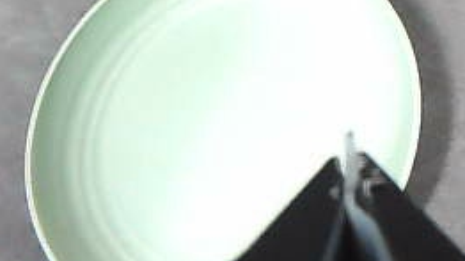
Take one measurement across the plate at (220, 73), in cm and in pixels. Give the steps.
Real size ≈ 19.7 cm
Opposite edges: (30, 210), (392, 10)
Size in the image = √((392 - 30)² + (210 - 10)²) = 414 px
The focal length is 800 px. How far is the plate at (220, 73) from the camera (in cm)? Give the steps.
Depth = focal length × real size / size in the image = 800 × 19.7 / 414 = 38.1 cm
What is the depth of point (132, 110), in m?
0.415
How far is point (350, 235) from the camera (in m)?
0.113
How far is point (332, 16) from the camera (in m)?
0.410
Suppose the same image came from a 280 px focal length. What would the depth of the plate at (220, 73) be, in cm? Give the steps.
Depth = focal length × real size / size in the image = 280 × 19.7 / 414 = 13.3 cm
